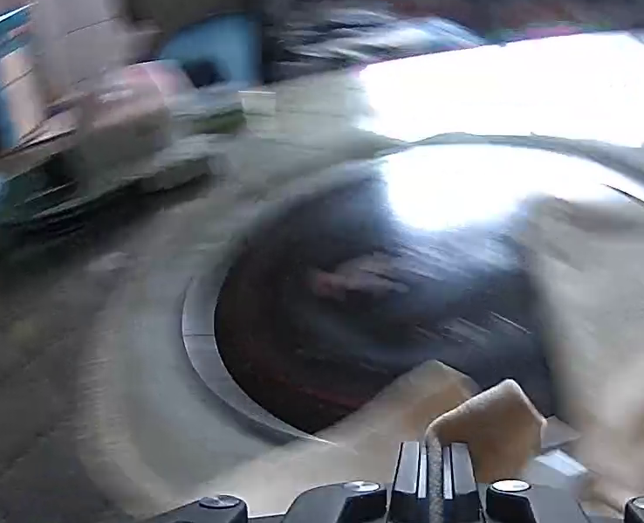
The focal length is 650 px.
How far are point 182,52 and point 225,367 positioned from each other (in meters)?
1.38

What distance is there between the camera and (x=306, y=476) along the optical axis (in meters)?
0.20

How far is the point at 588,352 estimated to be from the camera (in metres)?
0.21

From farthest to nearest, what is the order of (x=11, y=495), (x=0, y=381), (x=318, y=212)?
(x=318, y=212) > (x=0, y=381) > (x=11, y=495)

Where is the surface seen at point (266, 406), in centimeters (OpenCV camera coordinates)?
(-2.2, 5.4, 23.9)

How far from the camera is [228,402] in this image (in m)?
0.24

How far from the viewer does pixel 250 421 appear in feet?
0.77

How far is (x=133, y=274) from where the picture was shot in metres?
0.34

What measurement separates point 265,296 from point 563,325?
0.14 m

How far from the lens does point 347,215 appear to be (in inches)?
13.93

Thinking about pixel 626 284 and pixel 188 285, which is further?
pixel 188 285

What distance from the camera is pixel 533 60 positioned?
539mm

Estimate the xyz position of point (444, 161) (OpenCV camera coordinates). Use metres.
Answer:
(0.074, -0.061, 0.390)

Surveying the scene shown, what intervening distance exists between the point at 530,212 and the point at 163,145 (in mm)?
272

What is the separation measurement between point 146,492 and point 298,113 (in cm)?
36.7

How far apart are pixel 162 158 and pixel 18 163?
0.692 feet

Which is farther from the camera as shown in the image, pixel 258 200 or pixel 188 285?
pixel 258 200

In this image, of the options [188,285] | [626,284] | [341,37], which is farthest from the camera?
[341,37]

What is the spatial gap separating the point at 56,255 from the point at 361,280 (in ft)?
0.67

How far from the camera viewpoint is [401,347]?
253 mm

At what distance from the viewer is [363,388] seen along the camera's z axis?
0.24 metres

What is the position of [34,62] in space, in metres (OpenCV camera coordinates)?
(-2.003, -1.353, 3.985)

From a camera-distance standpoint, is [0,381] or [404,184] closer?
[0,381]
